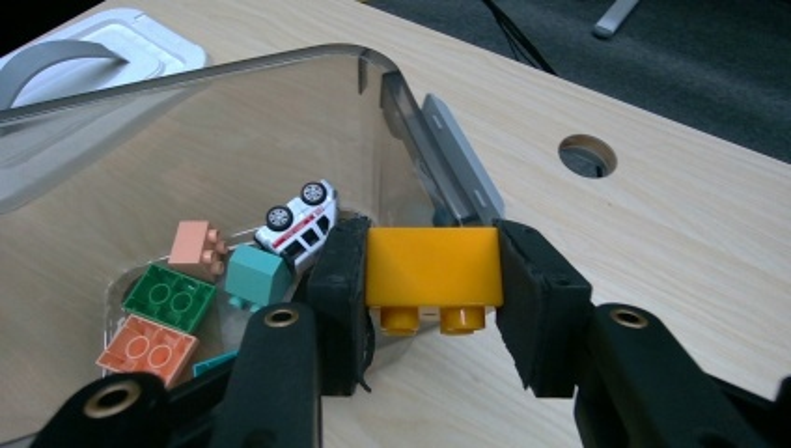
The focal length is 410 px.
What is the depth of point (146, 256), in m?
0.294
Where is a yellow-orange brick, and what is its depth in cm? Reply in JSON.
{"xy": [431, 266], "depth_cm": 9.5}
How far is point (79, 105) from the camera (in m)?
0.199
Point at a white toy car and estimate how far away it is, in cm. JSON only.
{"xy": [299, 217], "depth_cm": 26.1}
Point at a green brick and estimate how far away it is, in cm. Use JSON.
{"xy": [170, 295], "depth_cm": 25.5}
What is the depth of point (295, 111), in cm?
24.5
